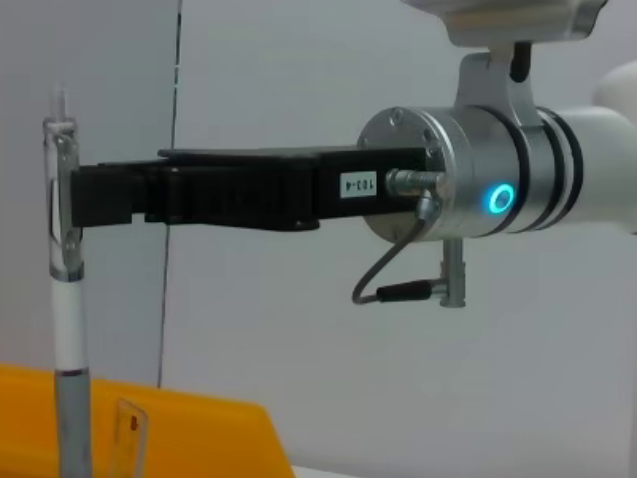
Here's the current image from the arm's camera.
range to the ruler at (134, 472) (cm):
34.4
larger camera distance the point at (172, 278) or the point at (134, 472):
point at (172, 278)
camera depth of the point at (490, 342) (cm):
80.3
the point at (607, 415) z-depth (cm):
78.3
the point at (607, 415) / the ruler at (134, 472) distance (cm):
52.8
